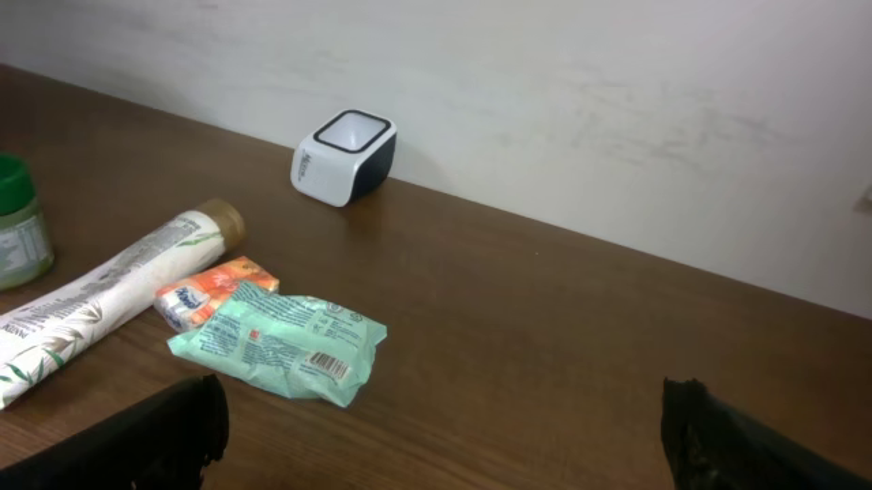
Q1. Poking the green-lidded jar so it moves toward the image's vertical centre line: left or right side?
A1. Left

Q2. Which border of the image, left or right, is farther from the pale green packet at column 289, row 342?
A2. Right

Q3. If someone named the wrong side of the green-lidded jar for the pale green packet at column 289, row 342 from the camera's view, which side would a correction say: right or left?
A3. Right

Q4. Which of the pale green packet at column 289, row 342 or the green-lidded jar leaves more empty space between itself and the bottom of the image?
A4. The green-lidded jar

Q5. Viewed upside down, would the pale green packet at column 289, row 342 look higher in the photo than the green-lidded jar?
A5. Yes

